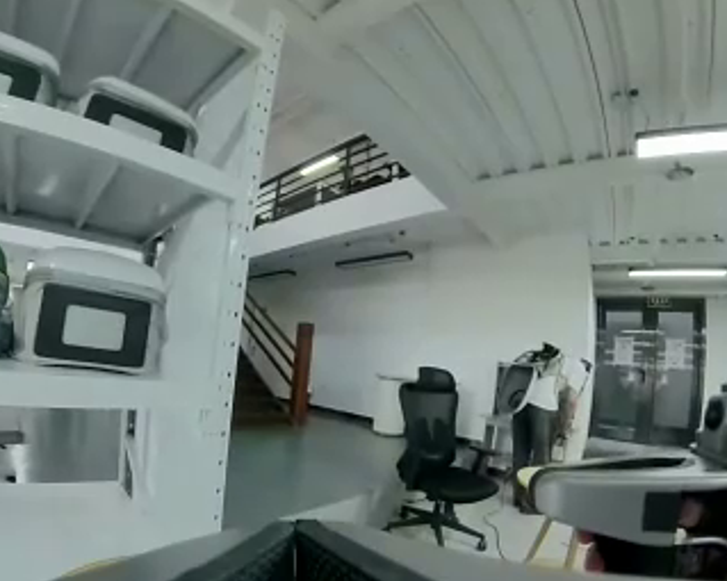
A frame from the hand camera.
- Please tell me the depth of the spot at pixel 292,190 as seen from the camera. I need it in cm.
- I'd say 537.7cm.
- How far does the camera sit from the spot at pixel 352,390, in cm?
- Roughly 514.7cm from the viewpoint.
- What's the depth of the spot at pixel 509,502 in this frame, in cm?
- 282.2cm or so.
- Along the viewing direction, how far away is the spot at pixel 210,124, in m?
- That's 0.825m.
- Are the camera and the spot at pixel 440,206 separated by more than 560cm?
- no
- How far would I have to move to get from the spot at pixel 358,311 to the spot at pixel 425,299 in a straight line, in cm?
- Around 110.4cm.
